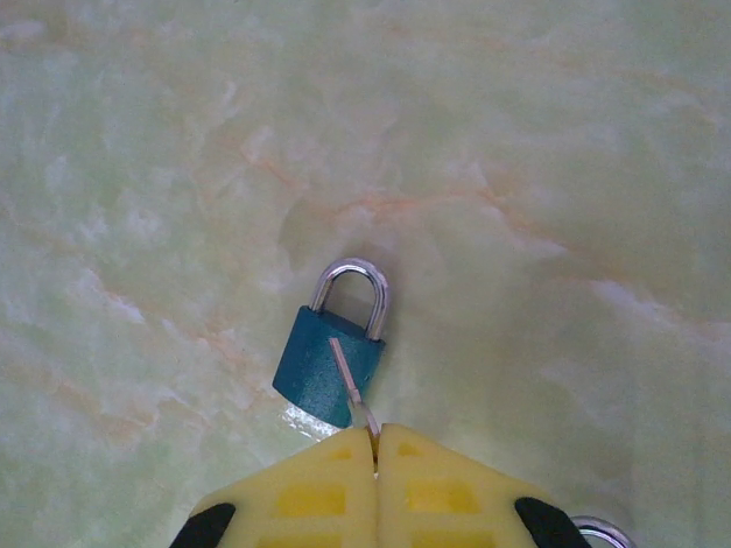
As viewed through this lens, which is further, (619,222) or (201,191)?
(201,191)

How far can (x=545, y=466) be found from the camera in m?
0.106

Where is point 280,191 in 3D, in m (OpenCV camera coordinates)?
(-0.025, -0.024, 0.133)

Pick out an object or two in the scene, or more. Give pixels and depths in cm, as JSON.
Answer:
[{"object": "thin silver key", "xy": [350, 381], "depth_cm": 11.3}, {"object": "green marbled tabletop", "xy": [573, 169], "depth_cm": 10.3}, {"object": "small blue padlock", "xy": [328, 369], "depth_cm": 11.5}]

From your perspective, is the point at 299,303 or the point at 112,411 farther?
the point at 112,411

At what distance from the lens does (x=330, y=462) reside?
0.072 metres

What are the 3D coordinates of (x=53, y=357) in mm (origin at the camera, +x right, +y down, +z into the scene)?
(-121, 32, 174)

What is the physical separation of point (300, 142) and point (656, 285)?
0.319 ft

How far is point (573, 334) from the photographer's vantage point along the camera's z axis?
10.4 cm

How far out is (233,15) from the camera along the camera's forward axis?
139 mm

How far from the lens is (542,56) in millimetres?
106

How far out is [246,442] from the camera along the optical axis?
0.457 ft

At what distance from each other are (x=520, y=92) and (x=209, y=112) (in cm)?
9.4

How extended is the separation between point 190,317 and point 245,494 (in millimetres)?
94

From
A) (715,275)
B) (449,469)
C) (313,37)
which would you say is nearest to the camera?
(449,469)

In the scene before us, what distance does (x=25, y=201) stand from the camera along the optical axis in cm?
17.9

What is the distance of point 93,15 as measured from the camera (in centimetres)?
16.3
